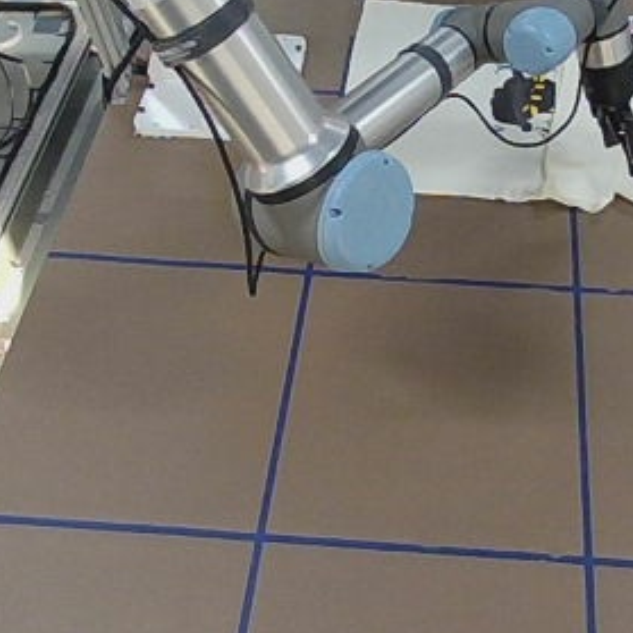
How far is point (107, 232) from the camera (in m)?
1.290
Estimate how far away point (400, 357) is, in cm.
116.4
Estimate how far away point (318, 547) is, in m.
1.012
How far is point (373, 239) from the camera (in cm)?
79.5
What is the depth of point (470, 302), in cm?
122.2
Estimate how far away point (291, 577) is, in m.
0.993
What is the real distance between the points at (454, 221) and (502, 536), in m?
0.507
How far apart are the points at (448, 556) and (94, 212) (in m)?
0.766
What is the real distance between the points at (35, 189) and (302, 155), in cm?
194.6
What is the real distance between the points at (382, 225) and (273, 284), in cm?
47.4
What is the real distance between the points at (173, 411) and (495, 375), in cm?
43.6
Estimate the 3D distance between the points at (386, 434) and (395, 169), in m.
0.430
